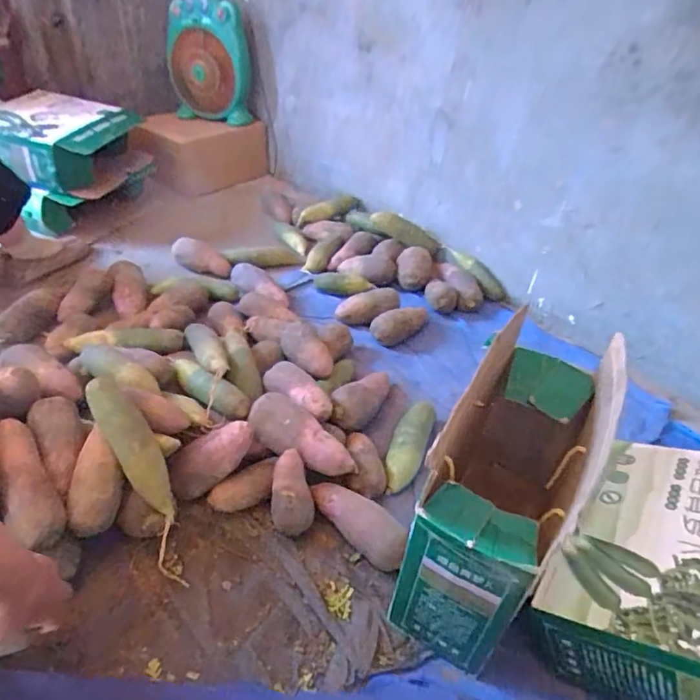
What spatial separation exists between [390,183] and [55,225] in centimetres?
86.6

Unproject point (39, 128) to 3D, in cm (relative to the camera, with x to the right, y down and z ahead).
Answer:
(-70.9, -50.6, 118.5)

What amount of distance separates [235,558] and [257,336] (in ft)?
1.55

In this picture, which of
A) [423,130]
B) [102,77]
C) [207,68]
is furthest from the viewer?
[102,77]

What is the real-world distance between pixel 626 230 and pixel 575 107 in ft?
0.87

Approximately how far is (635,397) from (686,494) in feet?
1.32

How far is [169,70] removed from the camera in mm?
1523

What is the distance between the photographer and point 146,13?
1.44 m

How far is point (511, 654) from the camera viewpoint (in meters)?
0.71

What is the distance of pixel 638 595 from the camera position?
0.60 meters

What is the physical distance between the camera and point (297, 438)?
2.653ft

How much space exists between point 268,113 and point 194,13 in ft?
0.97

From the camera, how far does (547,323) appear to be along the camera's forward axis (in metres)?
1.24

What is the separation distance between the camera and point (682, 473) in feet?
2.38

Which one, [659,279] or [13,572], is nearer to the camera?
[13,572]

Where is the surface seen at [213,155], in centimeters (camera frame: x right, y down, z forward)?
(-43.5, -61.8, 165.5)

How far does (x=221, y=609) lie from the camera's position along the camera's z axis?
2.359 feet

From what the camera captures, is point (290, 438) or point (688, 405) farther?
point (688, 405)

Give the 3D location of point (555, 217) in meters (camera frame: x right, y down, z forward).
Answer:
(0.464, -0.299, 1.174)

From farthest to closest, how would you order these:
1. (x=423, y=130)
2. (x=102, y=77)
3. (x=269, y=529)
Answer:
(x=102, y=77)
(x=423, y=130)
(x=269, y=529)

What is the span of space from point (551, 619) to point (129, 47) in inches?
69.12

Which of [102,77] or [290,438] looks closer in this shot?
[290,438]

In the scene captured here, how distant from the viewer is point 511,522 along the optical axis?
578 mm
